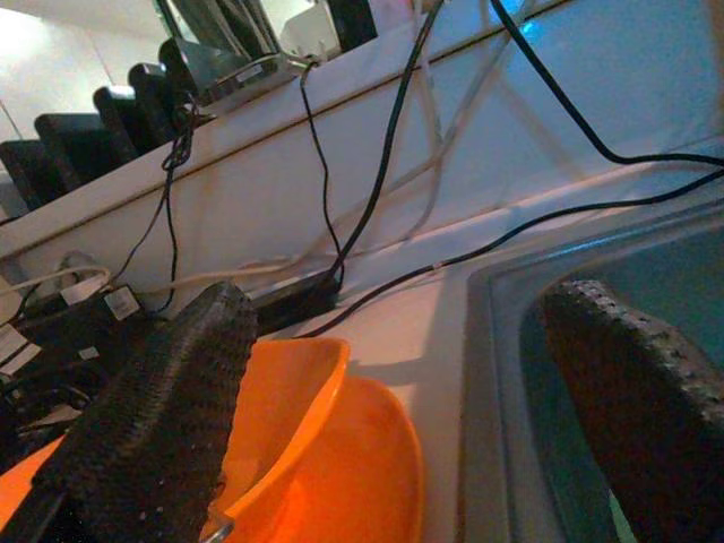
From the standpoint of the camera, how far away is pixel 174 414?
65 mm

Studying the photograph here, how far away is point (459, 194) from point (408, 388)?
0.247m

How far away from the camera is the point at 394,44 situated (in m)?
0.418

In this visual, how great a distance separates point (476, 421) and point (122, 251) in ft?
1.755

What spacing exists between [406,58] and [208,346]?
407 mm

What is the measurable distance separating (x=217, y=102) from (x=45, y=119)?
1.070 feet

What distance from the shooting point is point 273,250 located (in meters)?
0.537

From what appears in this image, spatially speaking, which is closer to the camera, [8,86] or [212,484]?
[212,484]

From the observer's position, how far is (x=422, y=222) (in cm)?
49.3

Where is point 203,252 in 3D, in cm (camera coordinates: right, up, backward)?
(-20.3, 2.2, -56.3)

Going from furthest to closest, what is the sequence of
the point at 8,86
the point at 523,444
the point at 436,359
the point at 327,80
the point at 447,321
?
the point at 8,86, the point at 327,80, the point at 447,321, the point at 436,359, the point at 523,444

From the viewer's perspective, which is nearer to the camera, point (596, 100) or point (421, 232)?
point (596, 100)

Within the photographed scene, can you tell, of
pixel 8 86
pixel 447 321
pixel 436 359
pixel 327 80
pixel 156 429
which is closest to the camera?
pixel 156 429

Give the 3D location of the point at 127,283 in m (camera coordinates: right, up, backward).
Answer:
(-0.306, -0.017, -0.579)

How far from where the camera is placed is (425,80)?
42.6 cm

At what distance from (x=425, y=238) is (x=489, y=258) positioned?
0.238 ft

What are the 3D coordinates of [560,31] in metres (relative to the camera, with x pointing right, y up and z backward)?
(0.168, 0.208, -0.393)

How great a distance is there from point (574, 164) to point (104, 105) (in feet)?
1.895

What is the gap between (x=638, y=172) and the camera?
421mm

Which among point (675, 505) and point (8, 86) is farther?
point (8, 86)

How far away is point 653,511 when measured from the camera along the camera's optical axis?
0.066 meters

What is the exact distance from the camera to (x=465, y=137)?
44.5 cm

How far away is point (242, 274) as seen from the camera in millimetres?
557
